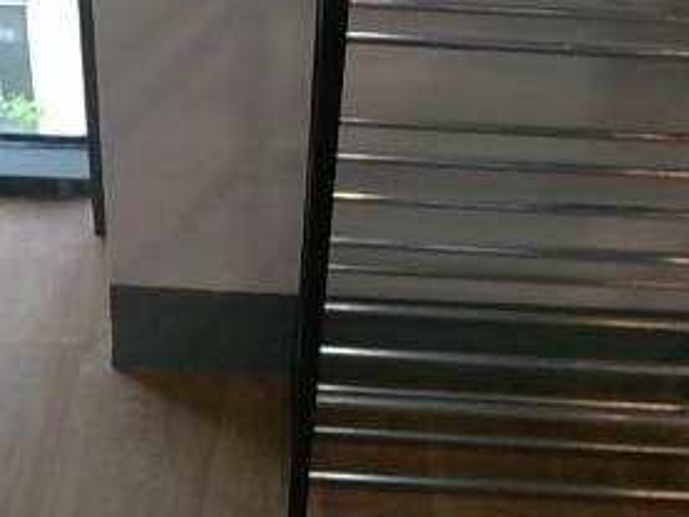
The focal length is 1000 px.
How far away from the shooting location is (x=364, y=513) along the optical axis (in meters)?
0.85

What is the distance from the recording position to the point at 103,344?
104.6 cm

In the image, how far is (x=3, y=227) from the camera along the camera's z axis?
1.21 metres

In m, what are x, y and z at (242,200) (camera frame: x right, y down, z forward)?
(-0.083, -0.048, 0.795)

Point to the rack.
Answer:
[560,262]

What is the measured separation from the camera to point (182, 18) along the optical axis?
2.359ft

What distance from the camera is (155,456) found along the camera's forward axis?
3.036 feet

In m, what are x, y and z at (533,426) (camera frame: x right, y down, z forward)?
(0.164, 0.145, 0.905)

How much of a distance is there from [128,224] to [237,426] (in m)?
0.26

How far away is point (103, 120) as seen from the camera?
2.493 feet

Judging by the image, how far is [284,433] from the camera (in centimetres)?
95.9

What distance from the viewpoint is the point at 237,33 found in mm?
723
